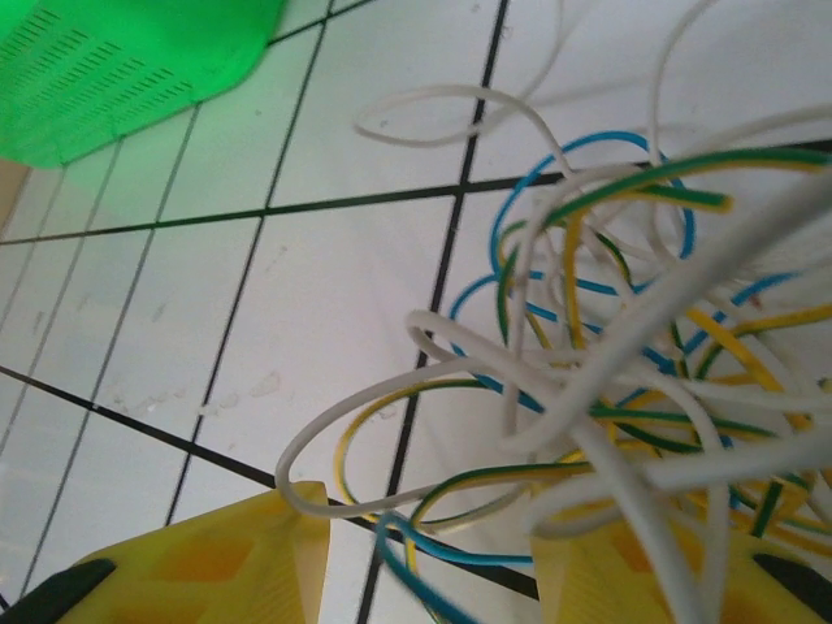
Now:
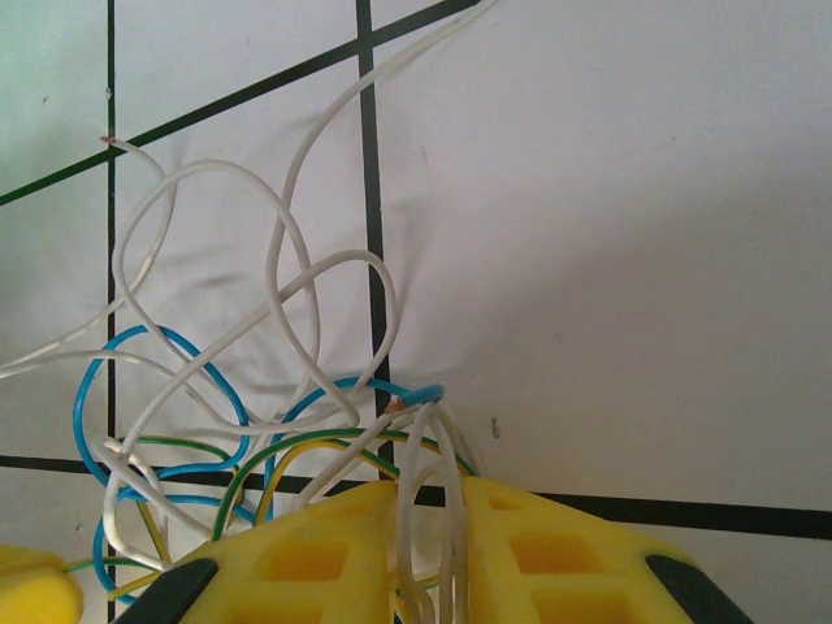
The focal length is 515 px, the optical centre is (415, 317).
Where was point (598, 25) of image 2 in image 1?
out of view
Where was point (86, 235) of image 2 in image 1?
[406, 264]
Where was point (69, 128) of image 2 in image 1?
[408, 154]
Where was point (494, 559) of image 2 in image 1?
on the gripper
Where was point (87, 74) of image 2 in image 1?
[446, 108]
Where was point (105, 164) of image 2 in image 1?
[451, 198]
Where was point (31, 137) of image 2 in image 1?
[357, 154]
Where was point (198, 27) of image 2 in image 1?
[616, 84]
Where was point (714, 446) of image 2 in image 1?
out of view
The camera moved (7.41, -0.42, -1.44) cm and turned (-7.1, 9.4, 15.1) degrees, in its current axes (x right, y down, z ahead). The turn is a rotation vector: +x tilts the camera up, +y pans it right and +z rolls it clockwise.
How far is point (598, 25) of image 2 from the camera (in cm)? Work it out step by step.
In image 1: out of view, so can't triangulate
Estimated depth ≈ 9.1 cm
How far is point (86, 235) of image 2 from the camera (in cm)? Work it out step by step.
In image 1: (406, 264)
Lens distortion: small
Without the rotation = (406, 264) rotated by (7.1, -9.4, -15.1) degrees = (298, 213)
Parallax in x = 298 - 86 = 212 px
Pixels from centre = 298 - 415 = -117 px
Depth = (focal length * move right - pixels from centre * move ahead) / parallax = (515 * 7.41 - (-117) * (-1.44)) / 212 = (3816.15 - 168.48) / 212 = 3647.67 / 212 = 17.2 cm
